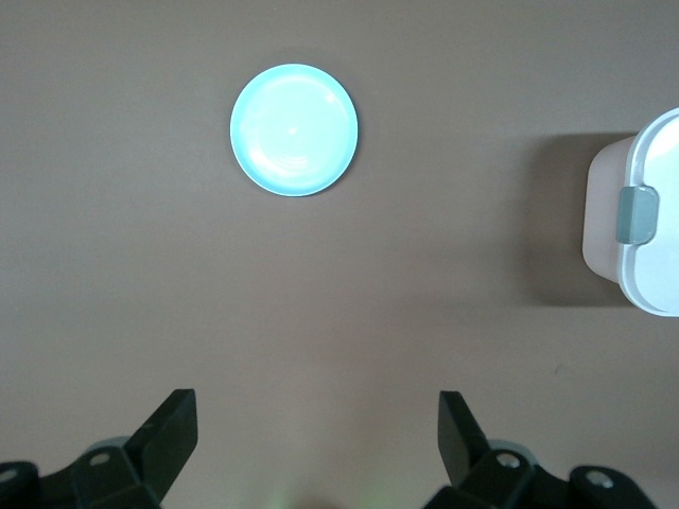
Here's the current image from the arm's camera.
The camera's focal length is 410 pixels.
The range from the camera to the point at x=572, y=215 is 0.611 metres.
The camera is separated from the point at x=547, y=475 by 0.107 metres.
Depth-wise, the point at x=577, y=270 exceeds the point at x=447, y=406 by 0.484 metres.
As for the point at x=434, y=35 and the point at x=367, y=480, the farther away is the point at x=367, y=480.
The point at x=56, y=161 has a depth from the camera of 0.631 metres.
